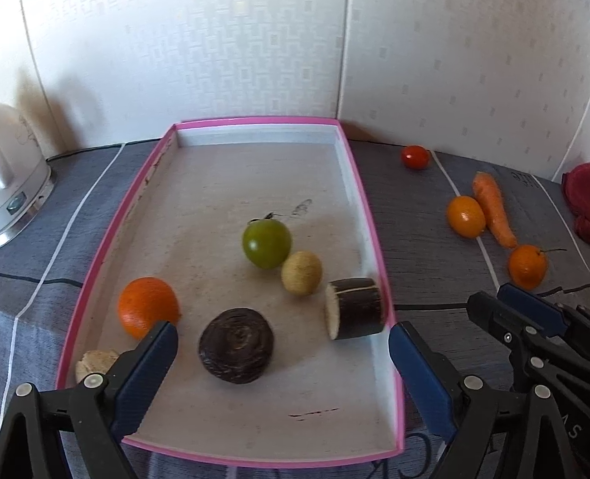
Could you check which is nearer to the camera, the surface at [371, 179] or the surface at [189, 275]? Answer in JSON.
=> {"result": "surface at [189, 275]"}
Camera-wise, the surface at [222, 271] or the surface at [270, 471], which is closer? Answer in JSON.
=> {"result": "surface at [270, 471]"}
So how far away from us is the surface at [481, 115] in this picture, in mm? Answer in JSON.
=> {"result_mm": 260}
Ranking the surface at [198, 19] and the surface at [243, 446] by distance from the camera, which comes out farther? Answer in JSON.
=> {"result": "surface at [198, 19]"}
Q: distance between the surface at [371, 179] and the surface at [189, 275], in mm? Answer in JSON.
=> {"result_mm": 187}
